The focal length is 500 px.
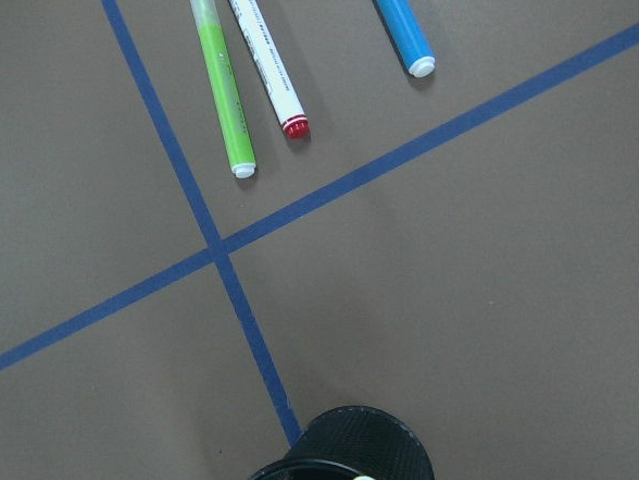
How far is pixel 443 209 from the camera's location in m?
0.286

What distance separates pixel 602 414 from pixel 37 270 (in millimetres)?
359

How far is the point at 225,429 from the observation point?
0.307 m

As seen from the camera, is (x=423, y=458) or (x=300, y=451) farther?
(x=423, y=458)

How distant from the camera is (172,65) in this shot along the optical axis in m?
0.333

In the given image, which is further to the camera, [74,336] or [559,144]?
[74,336]

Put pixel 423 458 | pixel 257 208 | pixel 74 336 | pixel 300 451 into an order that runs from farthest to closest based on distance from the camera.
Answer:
pixel 74 336
pixel 257 208
pixel 423 458
pixel 300 451

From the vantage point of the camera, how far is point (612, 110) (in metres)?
0.269

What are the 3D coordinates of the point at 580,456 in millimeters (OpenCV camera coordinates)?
(135, 112, 262)

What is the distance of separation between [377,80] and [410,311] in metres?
0.137

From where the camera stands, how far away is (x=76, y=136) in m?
0.346

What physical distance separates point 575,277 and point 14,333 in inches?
14.16

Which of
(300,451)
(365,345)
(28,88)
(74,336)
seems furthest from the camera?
(28,88)

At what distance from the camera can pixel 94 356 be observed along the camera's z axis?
33.2cm

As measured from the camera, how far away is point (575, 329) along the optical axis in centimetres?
26.7

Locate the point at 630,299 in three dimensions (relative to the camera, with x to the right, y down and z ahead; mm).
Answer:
(160, 31, 262)

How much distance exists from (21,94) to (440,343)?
0.335 meters

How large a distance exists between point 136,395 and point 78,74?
8.77 inches

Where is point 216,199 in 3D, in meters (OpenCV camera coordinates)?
(-0.065, -0.026, 0.319)

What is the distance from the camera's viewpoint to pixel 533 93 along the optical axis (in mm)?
279

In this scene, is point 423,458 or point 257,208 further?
point 257,208

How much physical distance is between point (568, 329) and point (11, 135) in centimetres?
38.4

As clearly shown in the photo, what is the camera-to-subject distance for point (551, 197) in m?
0.273
